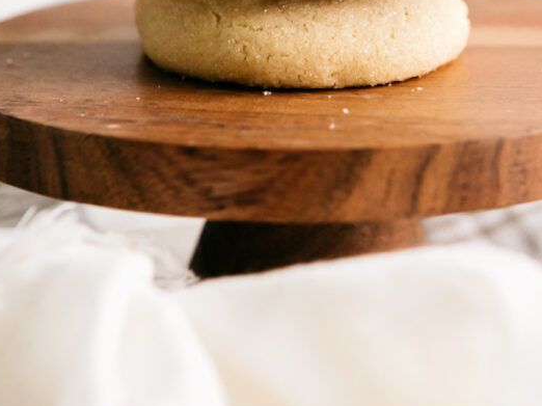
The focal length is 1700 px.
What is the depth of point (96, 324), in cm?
28.5
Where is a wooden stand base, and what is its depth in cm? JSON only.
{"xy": [293, 244], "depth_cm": 36.7}
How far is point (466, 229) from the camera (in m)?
0.46
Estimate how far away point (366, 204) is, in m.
0.32
